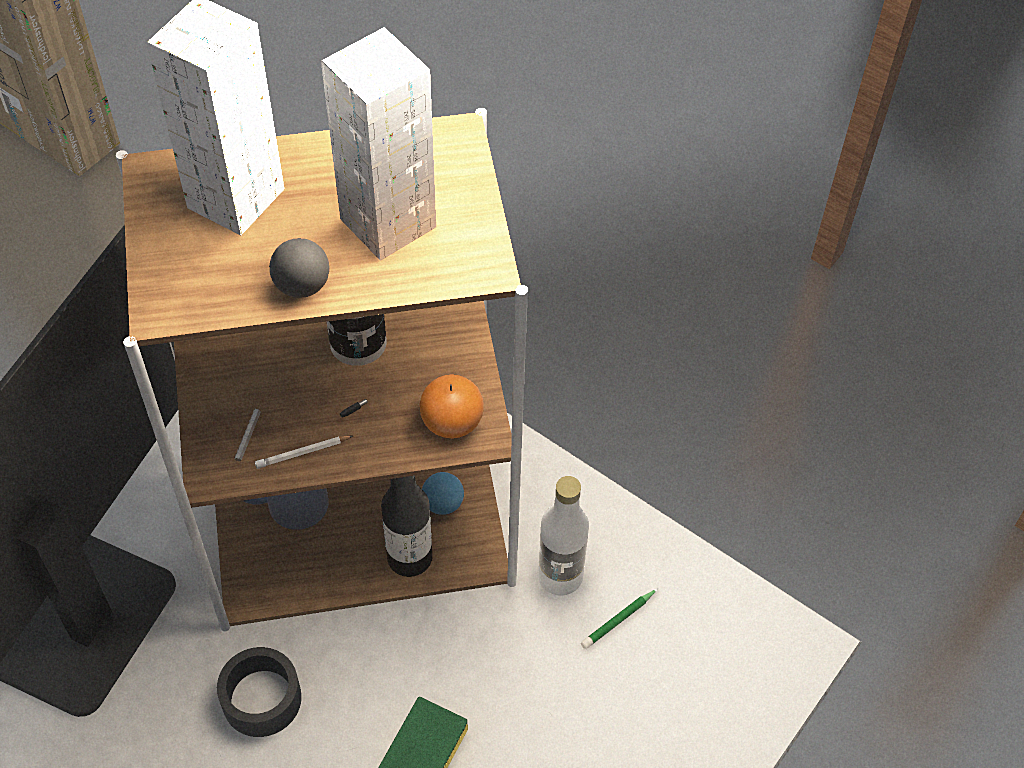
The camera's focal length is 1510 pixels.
### please estimate depth for the monitor located at (x=66, y=490)
Roughly is fine.
1.8 meters from the camera.

### please estimate depth for pixel (x=531, y=412)
Roughly is fine.
3.1 meters from the camera.

### please estimate depth for pixel (x=379, y=328)
Roughly is fine.
1.7 meters from the camera.

### please estimate depth for the box located at (x=381, y=141)
Roughly is fine.
1.3 meters from the camera.

